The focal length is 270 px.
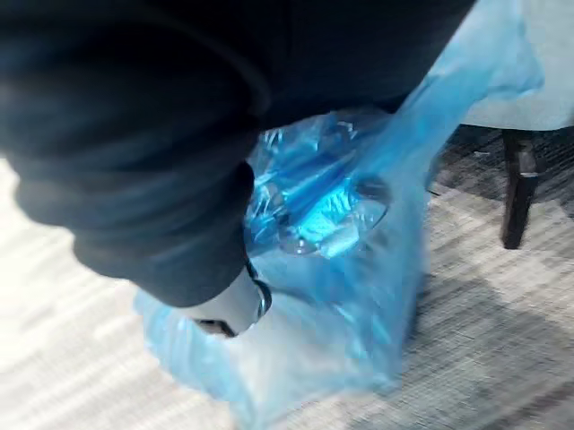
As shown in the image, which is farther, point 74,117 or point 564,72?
point 564,72

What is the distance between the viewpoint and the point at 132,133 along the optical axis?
0.095 metres

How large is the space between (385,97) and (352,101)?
2.0 centimetres

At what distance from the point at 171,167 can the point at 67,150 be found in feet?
0.112

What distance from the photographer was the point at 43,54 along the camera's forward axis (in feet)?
0.251

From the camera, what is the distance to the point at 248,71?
0.109 m

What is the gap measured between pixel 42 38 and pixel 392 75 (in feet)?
0.411

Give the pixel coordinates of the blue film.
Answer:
[323,270]

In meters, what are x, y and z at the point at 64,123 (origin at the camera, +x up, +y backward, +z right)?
(0.034, -0.088, -0.071)

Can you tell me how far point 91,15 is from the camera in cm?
7.4

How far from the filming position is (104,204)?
0.355ft

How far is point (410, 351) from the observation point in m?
0.312

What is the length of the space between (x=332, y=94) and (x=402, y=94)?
0.140 feet

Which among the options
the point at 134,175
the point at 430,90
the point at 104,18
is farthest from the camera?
the point at 430,90

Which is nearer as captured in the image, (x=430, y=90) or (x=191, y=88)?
(x=191, y=88)

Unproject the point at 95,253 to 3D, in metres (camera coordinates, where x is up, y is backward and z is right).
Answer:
(-0.014, -0.132, -0.089)

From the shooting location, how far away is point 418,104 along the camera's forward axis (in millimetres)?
161

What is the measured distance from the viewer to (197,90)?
0.098 metres
